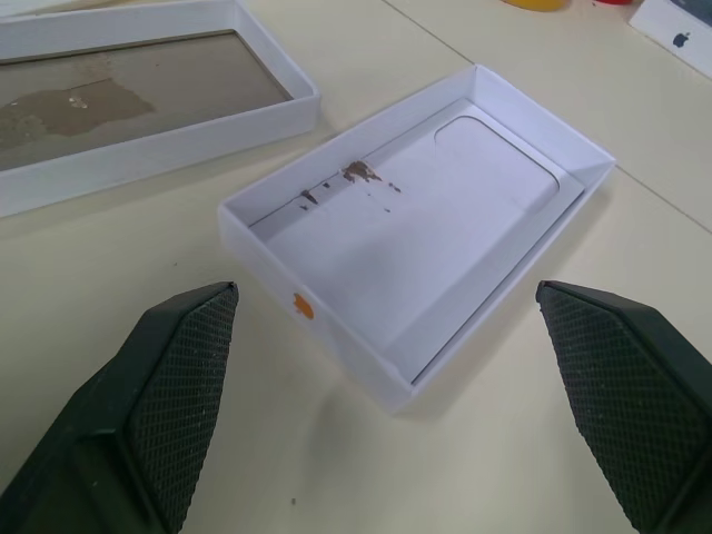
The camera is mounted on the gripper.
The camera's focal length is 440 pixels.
nearer the camera, pixel (x=454, y=156) or pixel (x=356, y=274) - Pixel (x=356, y=274).
pixel (x=217, y=369) depth value - 87 mm.
closer: pixel (x=641, y=348) or pixel (x=461, y=296) - Pixel (x=641, y=348).
depth reading for pixel (x=295, y=462) - 140 mm.
pixel (x=287, y=373) camera distance - 156 mm.
measured distance pixel (x=641, y=348) to pixel (x=461, y=296) - 127 mm.
